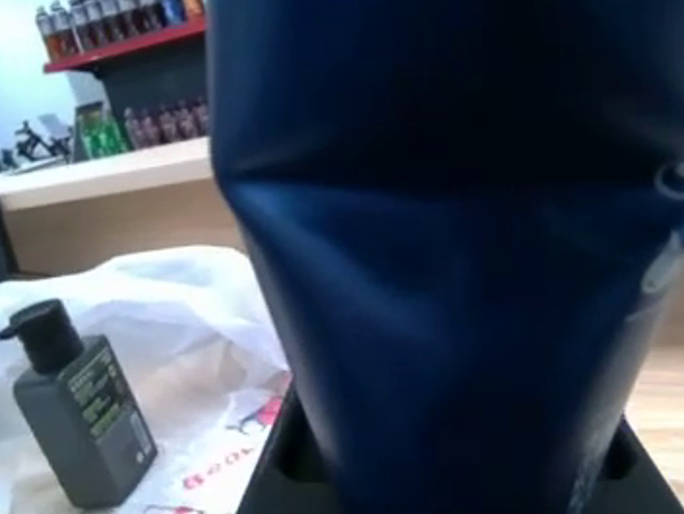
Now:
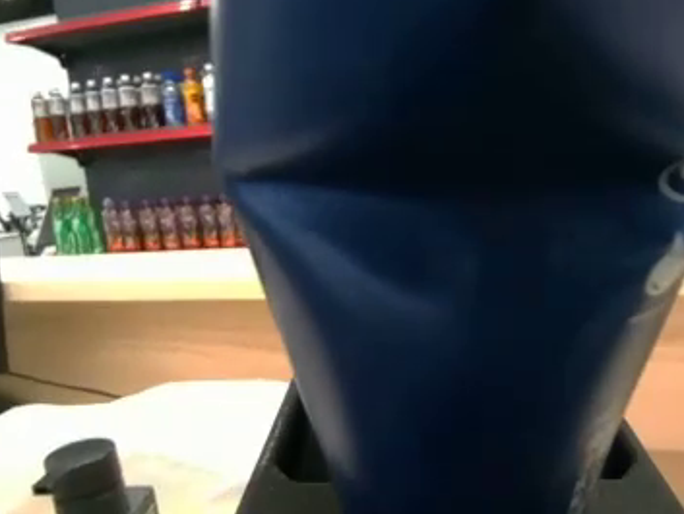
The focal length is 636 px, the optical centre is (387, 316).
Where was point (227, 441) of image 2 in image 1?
[170, 297]
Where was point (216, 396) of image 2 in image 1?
[156, 263]
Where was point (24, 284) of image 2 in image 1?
[17, 194]
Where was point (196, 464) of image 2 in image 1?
[148, 318]
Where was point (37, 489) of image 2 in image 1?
[2, 336]
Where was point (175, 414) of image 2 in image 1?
[121, 279]
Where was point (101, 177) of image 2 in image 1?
[118, 87]
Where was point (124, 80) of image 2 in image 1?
out of view
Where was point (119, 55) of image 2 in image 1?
out of view
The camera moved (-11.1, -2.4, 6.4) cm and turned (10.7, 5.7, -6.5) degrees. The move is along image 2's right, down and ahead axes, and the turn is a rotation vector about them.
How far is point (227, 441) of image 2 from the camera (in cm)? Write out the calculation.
Match in image 1: (170, 297)
Lens distortion: small
With the camera's turn undone = (170, 297) rotated by (-10.7, -5.7, 6.5) degrees = (91, 389)
Disparity in x = 91 − 227 = -136 px
Pixels from centre = 91 − 387 = -296 px
Depth = (focal length × move right − pixels from centre × move ahead) / disparity = (636 × (-11.1) − (-296) × 6.4) / (-136) = (-7059.6 − (-1894.4)) / (-136) = -5165.2 / (-136) = 38.0 cm
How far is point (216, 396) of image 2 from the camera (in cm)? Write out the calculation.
Match in image 1: (156, 263)
Lens distortion: small
With the camera's turn undone = (156, 263) rotated by (-10.7, -5.7, 6.5) degrees = (83, 352)
Disparity in x = 83 − 216 = -133 px
Pixels from centre = 83 − 387 = -304 px
Depth = (focal length × move right − pixels from centre × move ahead) / disparity = (636 × (-11.1) − (-304) × 6.4) / (-133) = (-7059.6 − (-1945.6)) / (-133) = -5114 / (-133) = 38.5 cm
